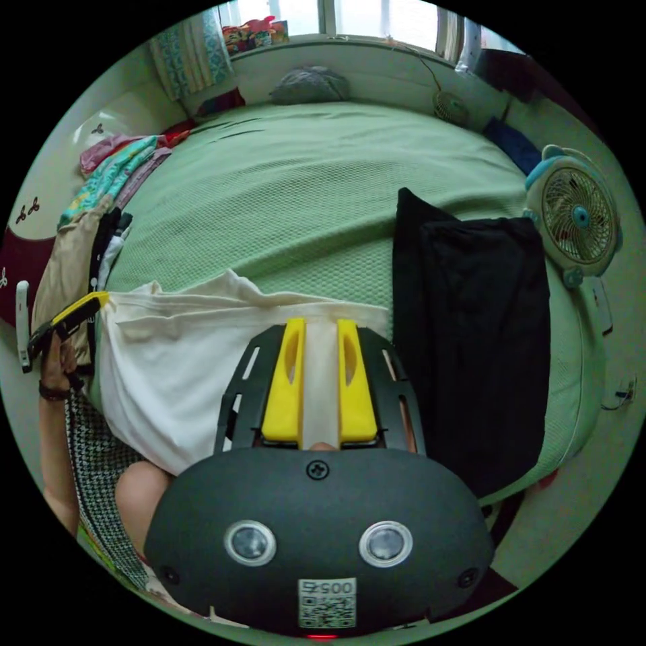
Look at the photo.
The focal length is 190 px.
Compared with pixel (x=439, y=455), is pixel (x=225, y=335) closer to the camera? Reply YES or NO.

NO

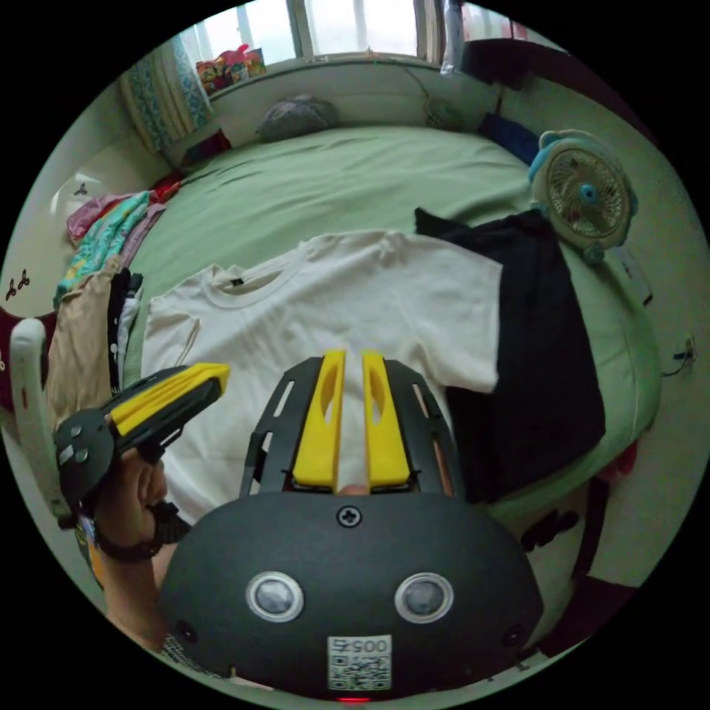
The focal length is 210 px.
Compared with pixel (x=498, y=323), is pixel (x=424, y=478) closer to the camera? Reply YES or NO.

YES

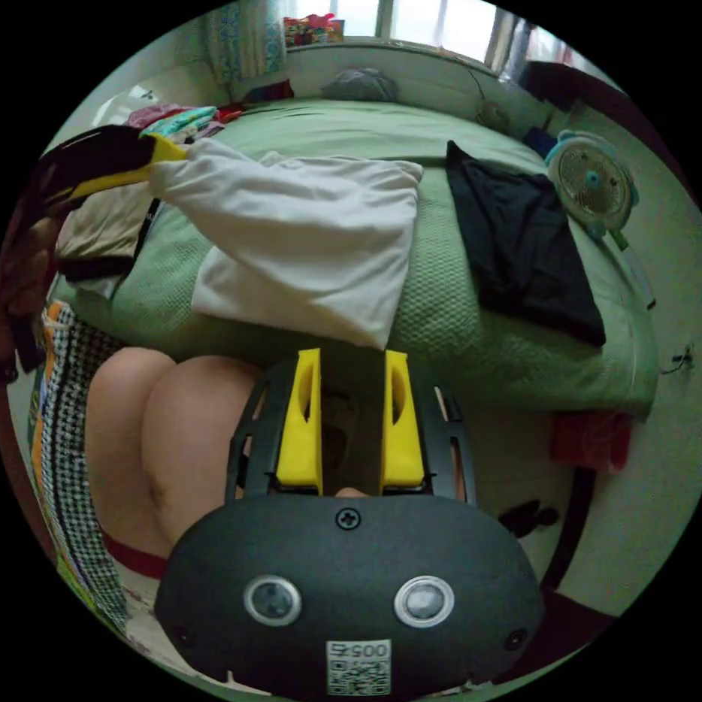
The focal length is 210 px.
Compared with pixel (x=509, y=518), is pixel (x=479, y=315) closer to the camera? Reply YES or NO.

YES

